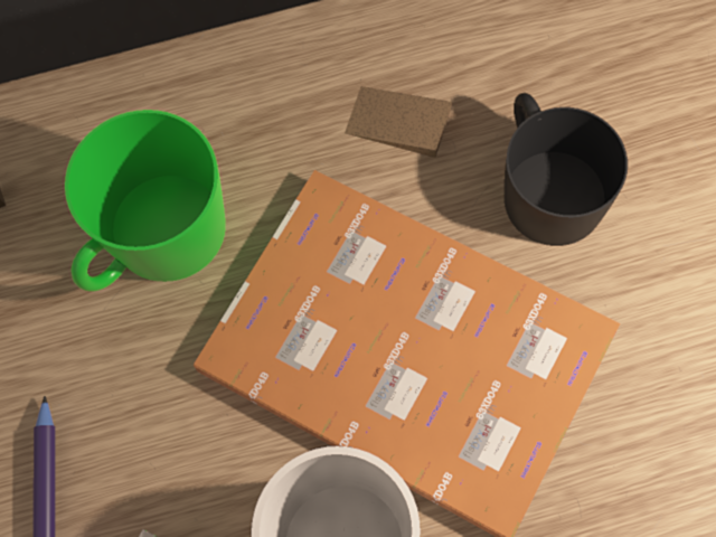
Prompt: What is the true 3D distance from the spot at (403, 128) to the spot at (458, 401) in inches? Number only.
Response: 8.2

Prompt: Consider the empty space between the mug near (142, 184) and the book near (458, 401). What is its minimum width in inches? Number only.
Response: 1.2

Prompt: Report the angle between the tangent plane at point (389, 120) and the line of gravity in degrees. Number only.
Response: 79

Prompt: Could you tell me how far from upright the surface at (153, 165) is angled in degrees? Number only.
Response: 6

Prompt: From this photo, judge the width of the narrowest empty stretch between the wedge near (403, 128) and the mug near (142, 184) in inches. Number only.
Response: 4.1

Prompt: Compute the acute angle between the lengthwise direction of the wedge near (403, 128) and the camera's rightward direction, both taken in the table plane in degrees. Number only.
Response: 17

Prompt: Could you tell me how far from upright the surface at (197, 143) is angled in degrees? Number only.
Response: 5

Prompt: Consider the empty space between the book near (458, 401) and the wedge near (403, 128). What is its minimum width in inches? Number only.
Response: 1.7

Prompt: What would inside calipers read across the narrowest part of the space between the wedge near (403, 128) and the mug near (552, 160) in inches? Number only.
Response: 1.9

